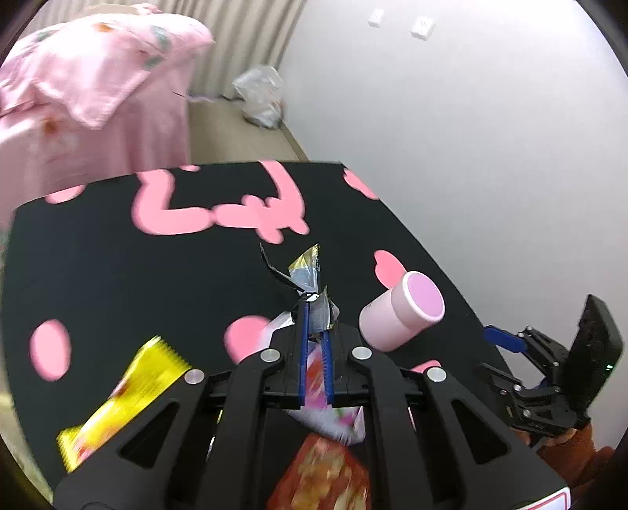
Check which of the point at (358, 392) and the point at (365, 224) is farther from the camera.
The point at (365, 224).
What's the camera depth reading for the point at (159, 304)?
Approximately 148 mm.
How far off is the point at (321, 233) from the point at (106, 221)?
Approximately 232 mm.
what depth is the point at (138, 381) at
Approximately 99 mm.
Please tell me whether the point at (106, 221) or the point at (321, 233) is farther from the camera.
The point at (321, 233).
In this image, is the point at (240, 56) over 3000 mm away from the camera?
No.
If you stretched a string from the point at (358, 392) straight to the point at (138, 381), how long would it be?
Approximately 126 mm.
